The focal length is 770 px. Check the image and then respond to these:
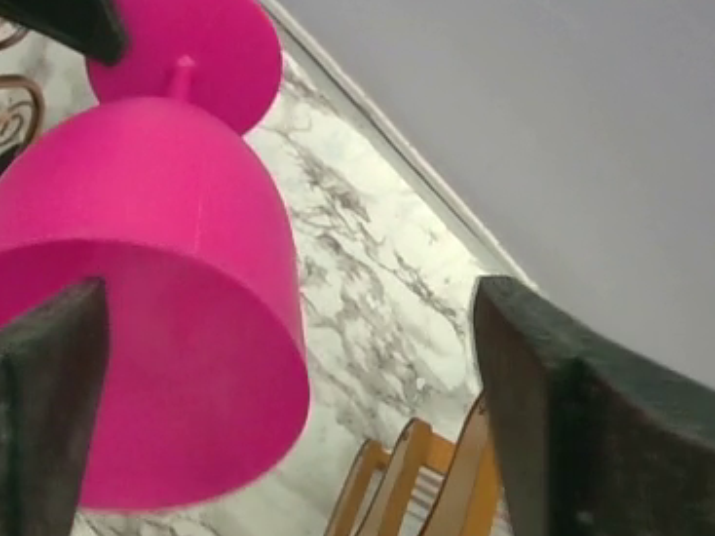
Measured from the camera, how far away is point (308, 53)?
2.872 feet

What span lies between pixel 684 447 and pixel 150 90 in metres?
0.257

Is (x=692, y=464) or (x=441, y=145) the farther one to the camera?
(x=441, y=145)

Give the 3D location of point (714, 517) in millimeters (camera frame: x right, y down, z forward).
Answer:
(29, 20, 65)

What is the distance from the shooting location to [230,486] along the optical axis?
18.2 centimetres

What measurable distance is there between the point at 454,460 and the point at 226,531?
0.913ft

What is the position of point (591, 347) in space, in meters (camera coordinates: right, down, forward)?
(0.031, 0.011, 0.106)

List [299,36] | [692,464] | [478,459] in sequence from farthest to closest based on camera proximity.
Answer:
[299,36]
[478,459]
[692,464]

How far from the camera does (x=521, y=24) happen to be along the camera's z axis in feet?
2.200

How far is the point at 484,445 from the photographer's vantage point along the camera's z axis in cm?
32.1

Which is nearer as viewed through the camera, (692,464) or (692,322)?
(692,464)

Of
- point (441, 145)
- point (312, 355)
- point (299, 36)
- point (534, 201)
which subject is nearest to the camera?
point (312, 355)

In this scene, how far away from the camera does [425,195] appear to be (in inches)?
31.77

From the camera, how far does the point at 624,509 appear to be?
0.083 m

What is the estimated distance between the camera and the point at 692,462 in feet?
0.224

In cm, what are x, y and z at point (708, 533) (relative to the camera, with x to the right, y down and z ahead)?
(2.9, 2.2, 6.6)

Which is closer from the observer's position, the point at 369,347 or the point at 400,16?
the point at 369,347

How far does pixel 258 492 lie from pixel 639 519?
538 millimetres

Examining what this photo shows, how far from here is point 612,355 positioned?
10.3cm

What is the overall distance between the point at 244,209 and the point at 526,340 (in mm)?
76

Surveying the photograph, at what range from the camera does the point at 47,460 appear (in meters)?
0.114

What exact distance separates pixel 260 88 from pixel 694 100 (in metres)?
0.423

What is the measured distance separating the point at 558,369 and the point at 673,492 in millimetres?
31
